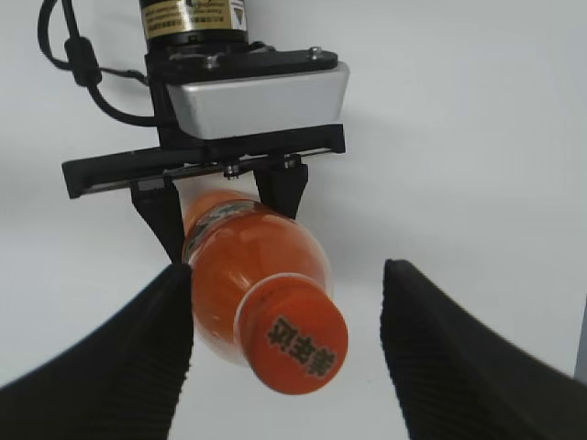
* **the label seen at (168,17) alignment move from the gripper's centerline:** left: 5.8 centimeters; up: 6.4 centimeters
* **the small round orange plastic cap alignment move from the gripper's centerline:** right: 0.0 centimeters; down: 0.8 centimeters
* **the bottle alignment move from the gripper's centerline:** left: 0.7 centimeters; down: 0.4 centimeters
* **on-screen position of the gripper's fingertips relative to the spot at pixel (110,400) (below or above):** above
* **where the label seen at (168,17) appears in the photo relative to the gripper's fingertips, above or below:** above
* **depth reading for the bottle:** 12.2 centimeters
